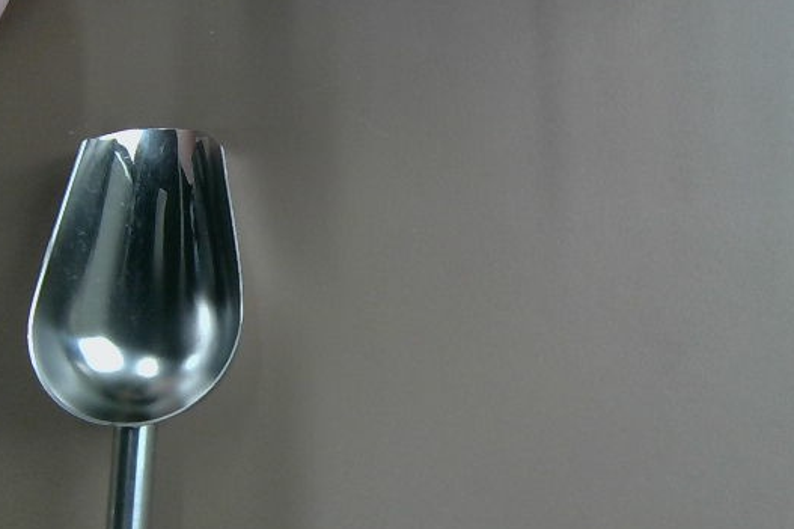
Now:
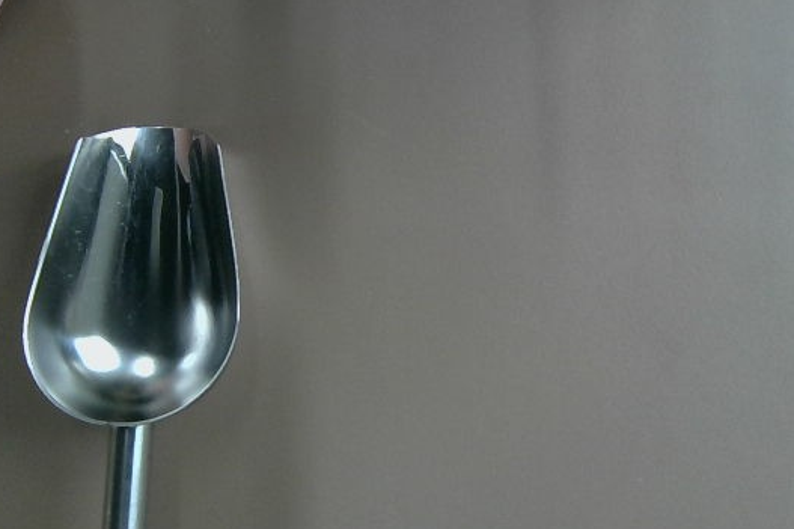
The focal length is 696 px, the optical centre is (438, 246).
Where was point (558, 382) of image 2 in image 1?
[560, 382]
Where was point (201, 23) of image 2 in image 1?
[204, 25]
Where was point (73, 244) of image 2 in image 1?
[77, 245]
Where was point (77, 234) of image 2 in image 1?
[81, 235]
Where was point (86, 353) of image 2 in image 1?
[90, 354]
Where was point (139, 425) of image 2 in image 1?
[143, 426]
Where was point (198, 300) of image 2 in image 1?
[201, 301]
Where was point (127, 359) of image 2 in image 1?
[130, 360]
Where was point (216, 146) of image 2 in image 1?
[219, 147]
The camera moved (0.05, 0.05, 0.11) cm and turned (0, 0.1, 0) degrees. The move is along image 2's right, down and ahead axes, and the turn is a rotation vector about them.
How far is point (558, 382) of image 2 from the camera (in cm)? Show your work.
In image 1: (560, 382)
Lens distortion: small
Without the rotation = (560, 382) rotated by (0, -0.1, 0) degrees = (559, 382)
Parallax in x = 559 - 558 = 1 px, too small to triangulate
Depth ≈ 37.5 cm
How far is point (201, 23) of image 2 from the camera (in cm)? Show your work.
In image 1: (204, 25)
Lens distortion: small
Without the rotation = (204, 25) rotated by (0, -0.1, 0) degrees = (203, 25)
Parallax in x = 203 - 201 = 2 px, too small to triangulate
Depth ≈ 36.7 cm
